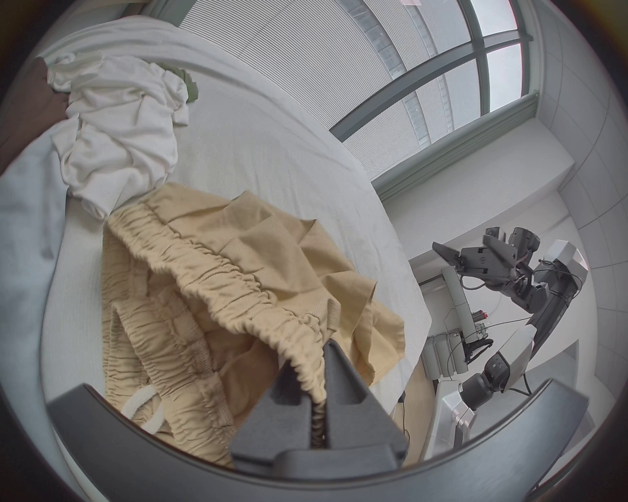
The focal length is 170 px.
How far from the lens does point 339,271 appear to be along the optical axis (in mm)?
214

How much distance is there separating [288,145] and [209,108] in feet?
0.676

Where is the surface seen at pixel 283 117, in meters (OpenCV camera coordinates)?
(-0.098, -0.438, 0.461)

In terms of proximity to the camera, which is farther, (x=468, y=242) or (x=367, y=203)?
(x=468, y=242)

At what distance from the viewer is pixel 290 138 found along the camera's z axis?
41.6cm

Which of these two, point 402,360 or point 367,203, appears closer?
point 402,360

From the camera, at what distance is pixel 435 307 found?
2.082 meters

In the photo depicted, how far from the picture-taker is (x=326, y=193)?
1.388ft

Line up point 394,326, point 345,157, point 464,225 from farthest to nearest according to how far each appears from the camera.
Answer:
1. point 464,225
2. point 345,157
3. point 394,326

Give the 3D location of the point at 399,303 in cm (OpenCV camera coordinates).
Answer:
(26.8, 16.4, 48.6)

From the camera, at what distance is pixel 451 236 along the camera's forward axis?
1508mm

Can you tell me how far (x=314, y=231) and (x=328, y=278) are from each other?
0.221 feet

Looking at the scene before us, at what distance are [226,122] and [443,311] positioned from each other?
2902mm

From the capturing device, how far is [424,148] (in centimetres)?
137.3

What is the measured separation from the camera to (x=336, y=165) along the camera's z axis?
0.646 m

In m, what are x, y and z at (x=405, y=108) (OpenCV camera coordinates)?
(0.741, -1.160, 1.010)

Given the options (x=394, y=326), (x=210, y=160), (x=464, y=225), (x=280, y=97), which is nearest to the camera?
(x=210, y=160)

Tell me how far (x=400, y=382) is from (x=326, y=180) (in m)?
0.558

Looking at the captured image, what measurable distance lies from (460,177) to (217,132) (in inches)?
89.05

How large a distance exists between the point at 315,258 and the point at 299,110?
851 mm

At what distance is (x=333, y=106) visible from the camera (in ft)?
3.395

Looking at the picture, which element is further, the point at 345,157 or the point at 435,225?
the point at 435,225

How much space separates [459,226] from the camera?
4.784ft
